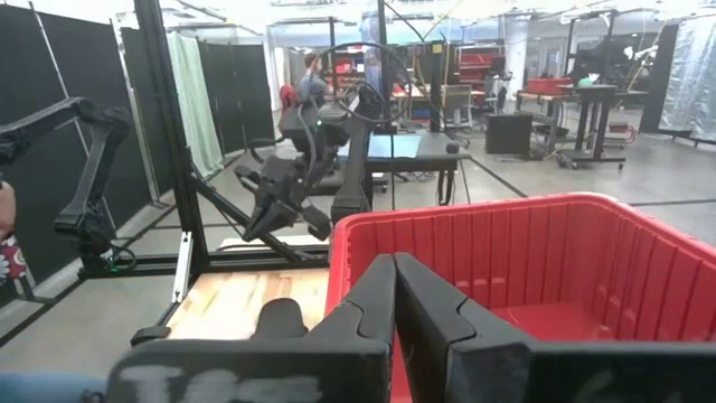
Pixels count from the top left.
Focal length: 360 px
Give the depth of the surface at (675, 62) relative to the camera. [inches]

182.9in.

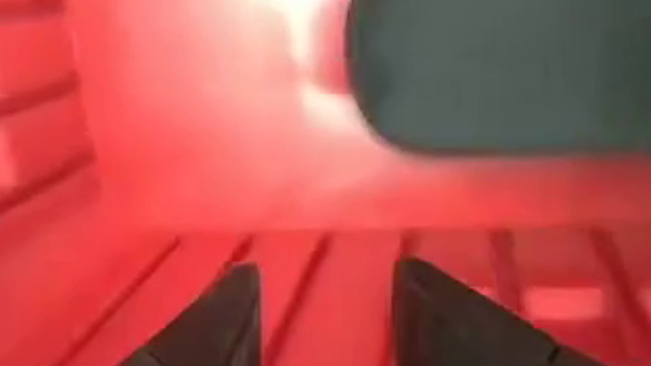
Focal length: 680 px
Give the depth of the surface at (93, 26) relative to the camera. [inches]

10.0in.

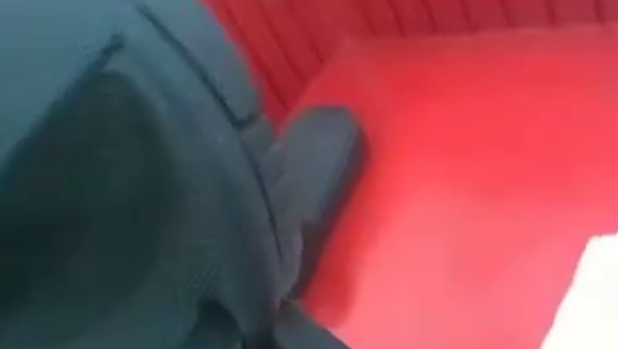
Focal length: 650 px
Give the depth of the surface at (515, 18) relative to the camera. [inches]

21.3in.

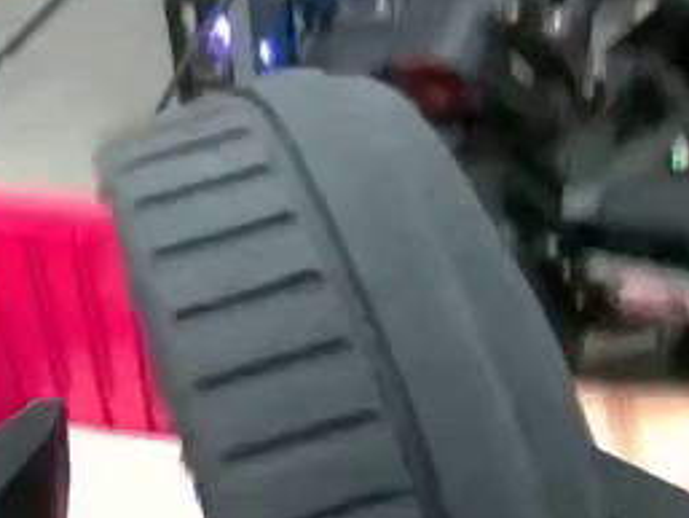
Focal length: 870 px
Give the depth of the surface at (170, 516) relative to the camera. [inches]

19.8in.

